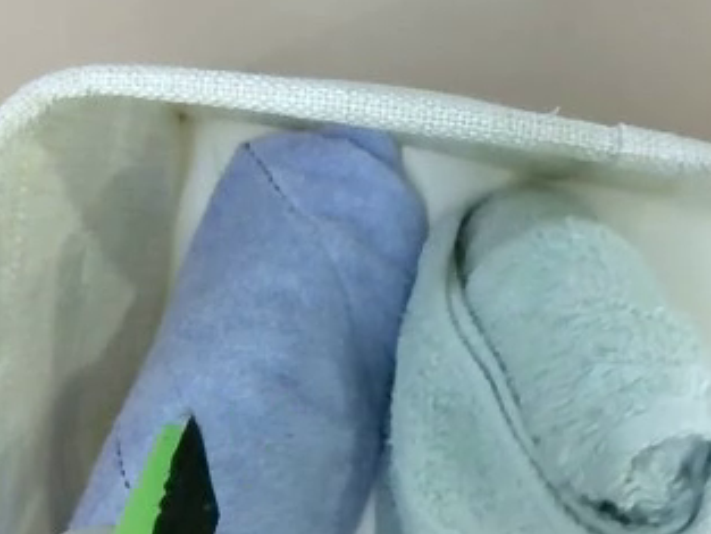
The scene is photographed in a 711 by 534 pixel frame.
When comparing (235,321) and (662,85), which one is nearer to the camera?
(235,321)

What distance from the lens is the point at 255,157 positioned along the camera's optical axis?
0.889ft

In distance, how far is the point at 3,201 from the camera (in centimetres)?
17.3

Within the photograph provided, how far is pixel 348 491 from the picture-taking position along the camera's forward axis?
0.24 metres

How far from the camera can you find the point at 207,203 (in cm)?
29.9

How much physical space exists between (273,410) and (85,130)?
0.286 feet

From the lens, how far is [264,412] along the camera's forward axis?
215 mm

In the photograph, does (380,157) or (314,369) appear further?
(380,157)

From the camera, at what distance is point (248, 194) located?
0.26m

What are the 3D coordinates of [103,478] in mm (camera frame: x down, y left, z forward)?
(57, 68, 210)

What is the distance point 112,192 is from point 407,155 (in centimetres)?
10.4

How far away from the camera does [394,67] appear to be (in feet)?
0.97

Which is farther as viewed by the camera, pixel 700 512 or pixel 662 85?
pixel 662 85

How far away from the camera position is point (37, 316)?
0.668ft

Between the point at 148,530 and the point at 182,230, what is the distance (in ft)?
0.66

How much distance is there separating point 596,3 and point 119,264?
193 millimetres

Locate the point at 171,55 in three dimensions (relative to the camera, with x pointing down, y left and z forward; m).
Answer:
(-0.079, 0.070, 0.300)

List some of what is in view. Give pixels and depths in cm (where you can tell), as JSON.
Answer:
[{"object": "lavender-blue cone towel", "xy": [269, 360], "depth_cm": 22.0}, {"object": "pale grey-blue cone towel", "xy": [564, 414]}]
